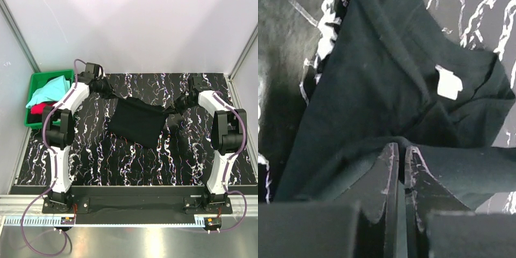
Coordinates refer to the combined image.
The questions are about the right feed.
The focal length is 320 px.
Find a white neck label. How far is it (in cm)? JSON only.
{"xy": [448, 83], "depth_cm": 32.3}
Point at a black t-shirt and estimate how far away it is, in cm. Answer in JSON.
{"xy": [390, 75], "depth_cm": 27.1}
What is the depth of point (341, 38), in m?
0.232
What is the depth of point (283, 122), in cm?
22.4
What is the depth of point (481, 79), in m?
0.363
